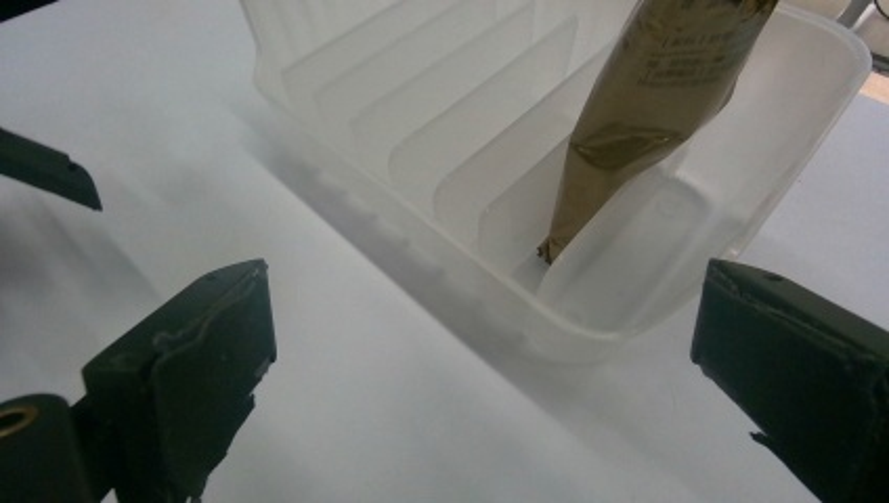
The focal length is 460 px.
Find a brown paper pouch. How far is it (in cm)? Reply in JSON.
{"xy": [640, 103], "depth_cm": 13.5}
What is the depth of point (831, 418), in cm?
6.4
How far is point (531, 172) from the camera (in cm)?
18.7
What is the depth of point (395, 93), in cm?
22.9
